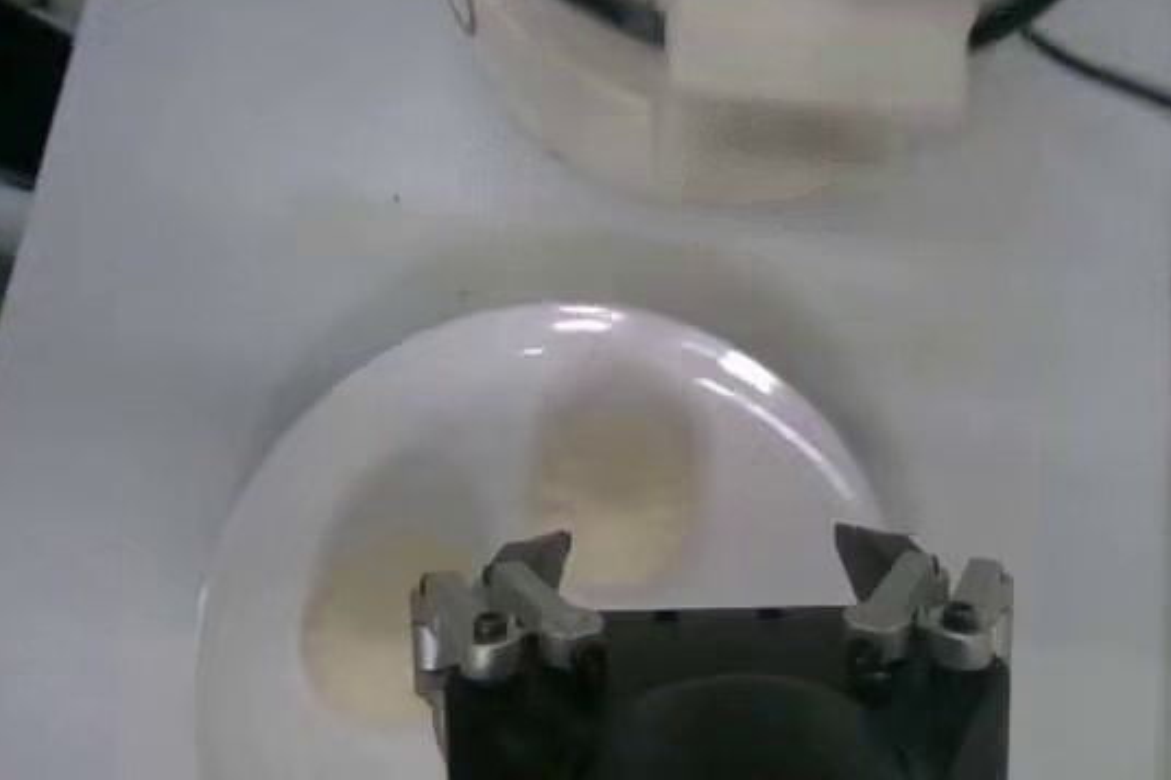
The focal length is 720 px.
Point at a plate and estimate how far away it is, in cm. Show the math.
Location: (582, 418)
Edges: (198, 653), (797, 398)
Size in the image = sqrt((797 - 198)**2 + (653 - 398)**2) = 651 px
Physical size ~ 28.1 cm
Distance from the camera = focal length * physical size / size in the image = 720 * 28.1 / 651 = 31.1 cm
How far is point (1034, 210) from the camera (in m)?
0.405
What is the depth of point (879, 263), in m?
0.388
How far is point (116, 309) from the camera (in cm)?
33.4
